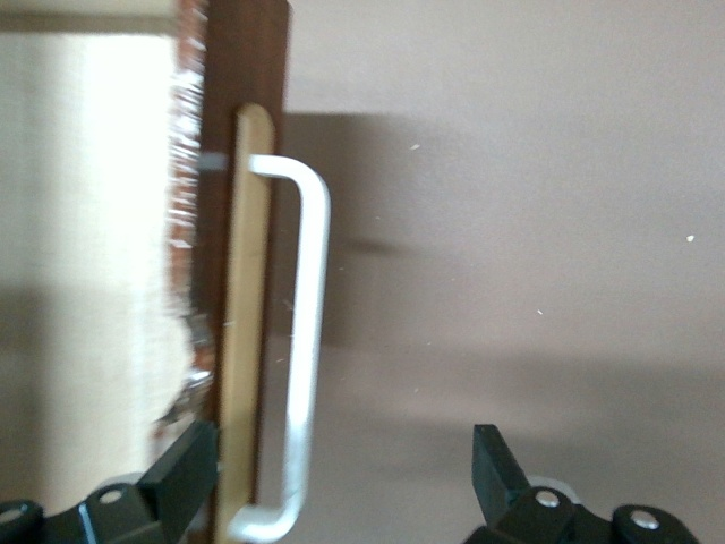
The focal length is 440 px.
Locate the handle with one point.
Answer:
(305, 351)

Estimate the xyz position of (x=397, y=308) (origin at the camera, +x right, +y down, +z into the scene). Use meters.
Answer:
(0.022, 0.023, 0.317)

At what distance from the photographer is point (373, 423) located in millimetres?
328

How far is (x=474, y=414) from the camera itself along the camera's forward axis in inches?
12.24

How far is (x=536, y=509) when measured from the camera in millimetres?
100

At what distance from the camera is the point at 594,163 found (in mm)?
281

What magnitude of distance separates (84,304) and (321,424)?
0.186 meters

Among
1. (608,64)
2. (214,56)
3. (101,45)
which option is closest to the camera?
(214,56)

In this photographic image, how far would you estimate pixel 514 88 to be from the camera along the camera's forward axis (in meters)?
0.287

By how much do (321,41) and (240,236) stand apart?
0.688 feet

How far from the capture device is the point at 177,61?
144mm

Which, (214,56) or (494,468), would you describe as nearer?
(494,468)

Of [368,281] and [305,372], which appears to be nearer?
[305,372]

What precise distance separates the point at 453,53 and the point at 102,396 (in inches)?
11.78

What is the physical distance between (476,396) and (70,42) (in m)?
0.314

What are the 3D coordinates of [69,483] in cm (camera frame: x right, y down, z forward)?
(-16.6, 11.5, 24.3)

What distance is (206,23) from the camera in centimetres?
14.5

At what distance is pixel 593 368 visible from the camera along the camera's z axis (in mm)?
291
